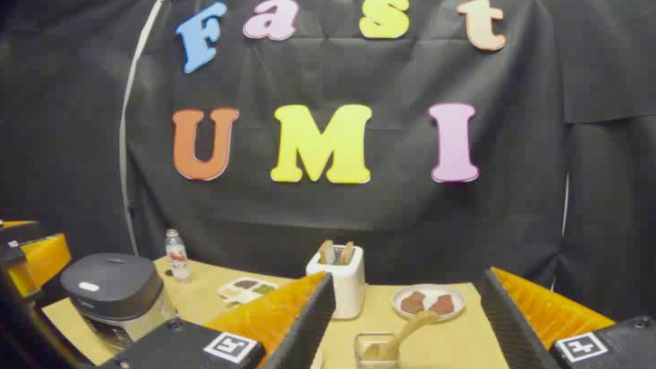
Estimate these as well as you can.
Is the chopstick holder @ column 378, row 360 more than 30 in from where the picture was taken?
no
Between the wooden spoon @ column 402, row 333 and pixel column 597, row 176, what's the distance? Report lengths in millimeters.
857 mm
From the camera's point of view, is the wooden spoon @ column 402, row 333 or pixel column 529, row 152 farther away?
pixel column 529, row 152
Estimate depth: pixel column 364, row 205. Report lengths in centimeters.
98.6 cm
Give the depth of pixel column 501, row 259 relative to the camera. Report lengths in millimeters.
883 mm
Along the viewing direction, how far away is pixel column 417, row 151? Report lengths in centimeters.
94.2 cm
